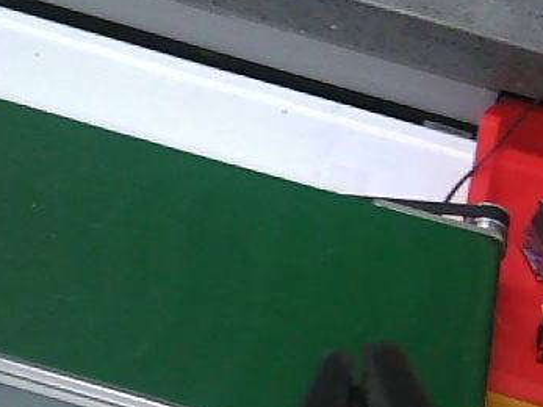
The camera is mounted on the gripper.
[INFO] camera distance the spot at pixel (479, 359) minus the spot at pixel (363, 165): -18 cm
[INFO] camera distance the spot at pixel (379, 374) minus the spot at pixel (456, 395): -25 cm
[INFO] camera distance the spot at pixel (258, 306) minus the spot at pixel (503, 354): -7 cm
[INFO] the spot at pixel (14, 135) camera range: 44 cm
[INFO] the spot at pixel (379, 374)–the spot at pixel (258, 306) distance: 28 cm
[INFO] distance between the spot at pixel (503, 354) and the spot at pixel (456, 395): 11 cm
